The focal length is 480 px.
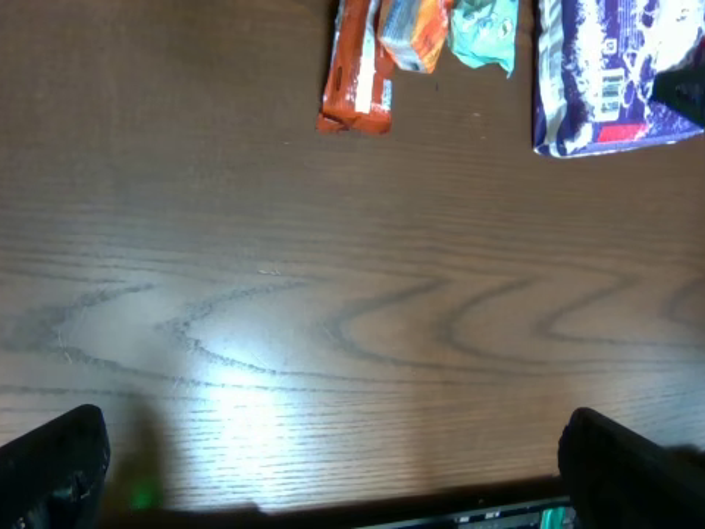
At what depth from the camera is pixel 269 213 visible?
0.336 meters

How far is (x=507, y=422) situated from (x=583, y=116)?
0.270m

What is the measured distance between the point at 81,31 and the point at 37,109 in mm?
54

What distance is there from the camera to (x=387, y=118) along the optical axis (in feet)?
1.039

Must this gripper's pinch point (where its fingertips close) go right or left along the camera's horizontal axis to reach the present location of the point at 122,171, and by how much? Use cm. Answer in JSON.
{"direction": "left", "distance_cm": 14.4}

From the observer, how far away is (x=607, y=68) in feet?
1.037

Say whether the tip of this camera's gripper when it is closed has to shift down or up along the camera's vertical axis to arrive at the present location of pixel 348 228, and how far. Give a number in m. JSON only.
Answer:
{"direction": "up", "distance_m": 0.061}

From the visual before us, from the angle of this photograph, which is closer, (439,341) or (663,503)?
(663,503)

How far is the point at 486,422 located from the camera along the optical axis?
17.11 inches

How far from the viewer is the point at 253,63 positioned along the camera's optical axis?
0.311m

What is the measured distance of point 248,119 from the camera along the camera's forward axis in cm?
31.8

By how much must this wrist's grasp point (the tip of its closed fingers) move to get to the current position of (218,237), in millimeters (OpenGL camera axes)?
(-89, 53, -235)

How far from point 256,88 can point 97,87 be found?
9.8 cm

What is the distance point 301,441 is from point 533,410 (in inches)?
8.56

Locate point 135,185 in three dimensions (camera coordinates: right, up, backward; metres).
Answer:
(-0.143, 0.052, -0.307)

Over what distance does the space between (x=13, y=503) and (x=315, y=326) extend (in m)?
0.300

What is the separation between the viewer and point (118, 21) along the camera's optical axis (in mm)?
283

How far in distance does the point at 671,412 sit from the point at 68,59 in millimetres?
610

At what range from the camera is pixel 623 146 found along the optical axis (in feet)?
1.173

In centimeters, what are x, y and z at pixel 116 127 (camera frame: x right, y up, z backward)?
(-15.0, 8.7, -29.6)

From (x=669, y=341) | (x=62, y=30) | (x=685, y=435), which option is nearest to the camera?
(x=62, y=30)

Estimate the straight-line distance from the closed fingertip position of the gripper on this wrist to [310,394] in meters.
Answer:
0.294

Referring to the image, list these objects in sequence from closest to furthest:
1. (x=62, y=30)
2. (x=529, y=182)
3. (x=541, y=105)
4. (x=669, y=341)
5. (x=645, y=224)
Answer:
1. (x=62, y=30)
2. (x=541, y=105)
3. (x=529, y=182)
4. (x=645, y=224)
5. (x=669, y=341)

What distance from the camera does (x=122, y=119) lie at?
0.296m

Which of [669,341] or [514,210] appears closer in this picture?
[514,210]

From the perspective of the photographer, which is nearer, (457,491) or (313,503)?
(313,503)

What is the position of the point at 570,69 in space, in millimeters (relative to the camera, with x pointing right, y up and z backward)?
(146, 130, -325)
